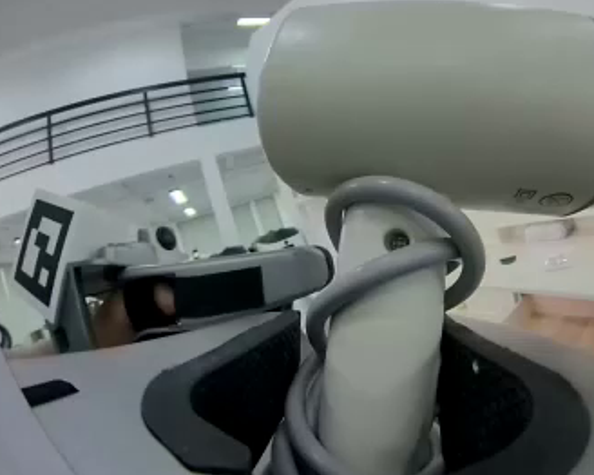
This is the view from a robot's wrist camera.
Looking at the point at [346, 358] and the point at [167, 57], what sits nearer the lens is the point at [346, 358].
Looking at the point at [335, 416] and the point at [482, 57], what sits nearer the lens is the point at [482, 57].
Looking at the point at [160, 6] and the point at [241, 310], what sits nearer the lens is the point at [241, 310].
